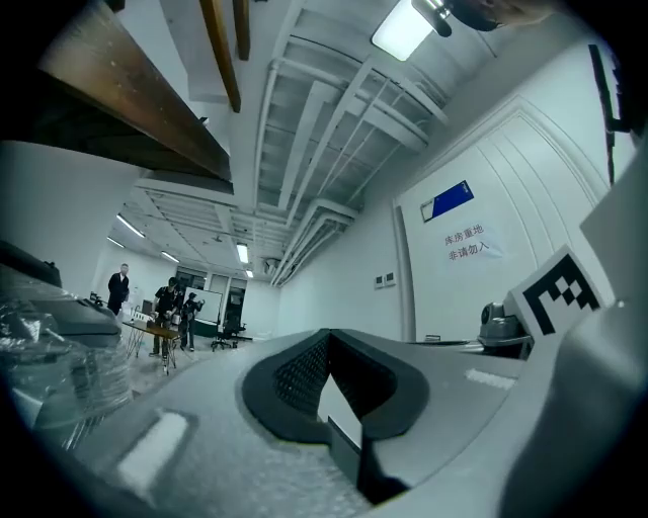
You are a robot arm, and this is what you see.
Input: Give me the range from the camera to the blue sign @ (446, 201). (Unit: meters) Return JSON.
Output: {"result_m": 0.626}
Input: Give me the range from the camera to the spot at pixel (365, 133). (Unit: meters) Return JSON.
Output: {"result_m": 0.946}
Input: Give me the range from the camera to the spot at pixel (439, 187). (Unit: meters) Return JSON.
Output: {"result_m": 0.664}
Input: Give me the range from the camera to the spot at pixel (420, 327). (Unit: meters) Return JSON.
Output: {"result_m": 0.621}
